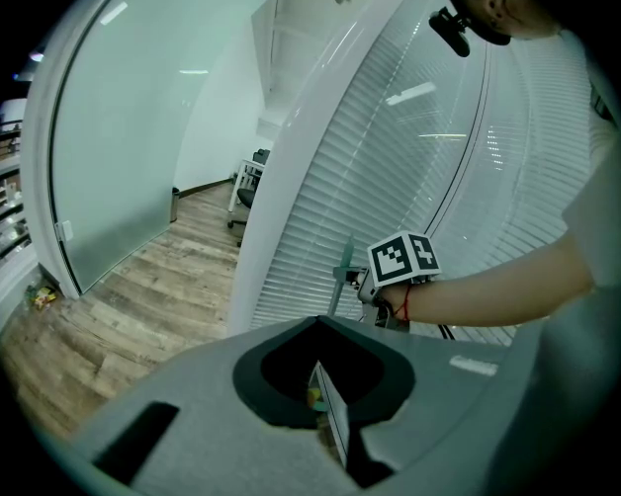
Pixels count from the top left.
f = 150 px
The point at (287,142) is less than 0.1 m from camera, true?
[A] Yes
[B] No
B

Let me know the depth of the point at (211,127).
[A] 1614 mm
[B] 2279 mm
A

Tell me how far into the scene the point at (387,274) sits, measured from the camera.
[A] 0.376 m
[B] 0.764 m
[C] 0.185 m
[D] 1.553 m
C

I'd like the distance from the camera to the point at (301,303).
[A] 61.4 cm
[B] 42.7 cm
B

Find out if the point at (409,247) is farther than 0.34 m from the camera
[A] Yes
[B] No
B

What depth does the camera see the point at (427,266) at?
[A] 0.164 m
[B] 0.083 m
A

